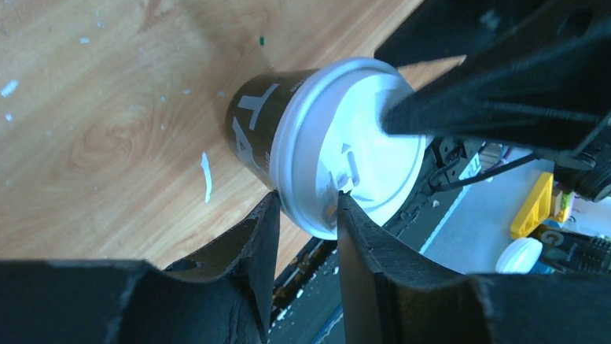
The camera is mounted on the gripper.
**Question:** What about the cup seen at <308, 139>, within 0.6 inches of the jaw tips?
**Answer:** No

